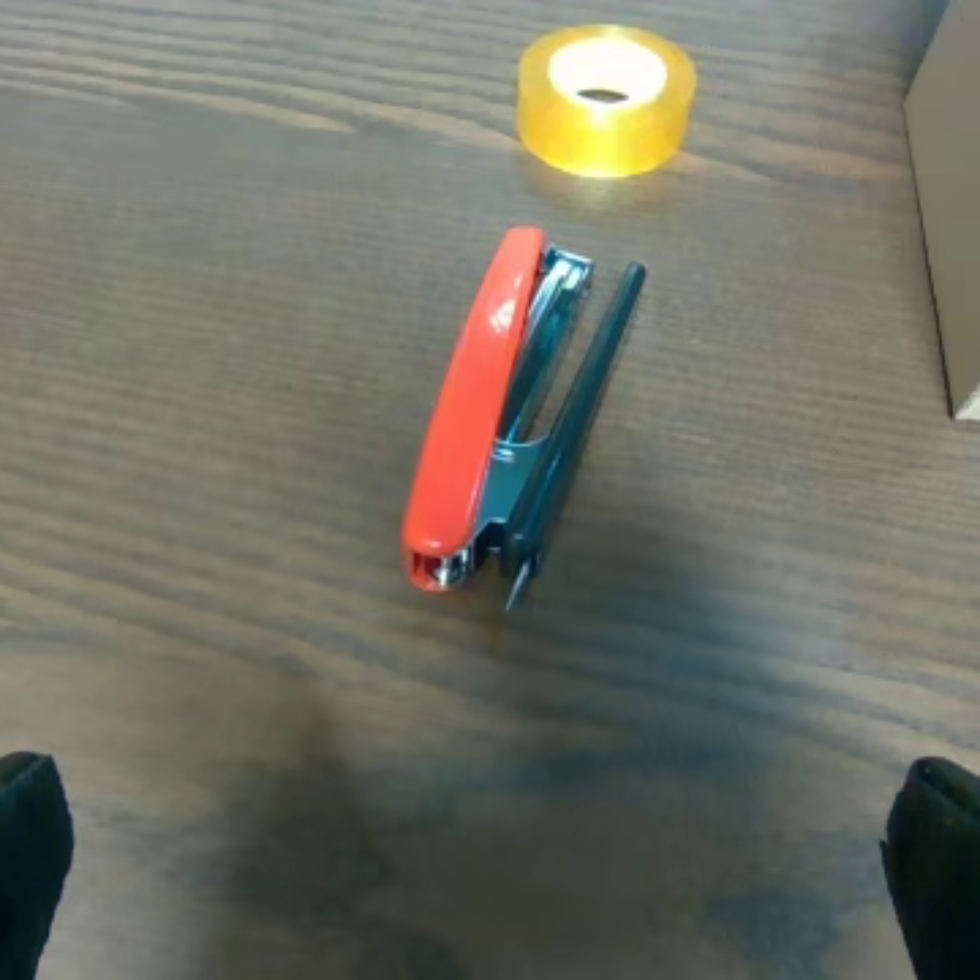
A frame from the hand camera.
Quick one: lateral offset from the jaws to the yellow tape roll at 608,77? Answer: Something like 4.3 centimeters to the right.
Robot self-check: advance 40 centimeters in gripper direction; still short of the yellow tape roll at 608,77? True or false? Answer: False
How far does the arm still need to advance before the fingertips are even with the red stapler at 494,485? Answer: 10.6 centimeters forward.
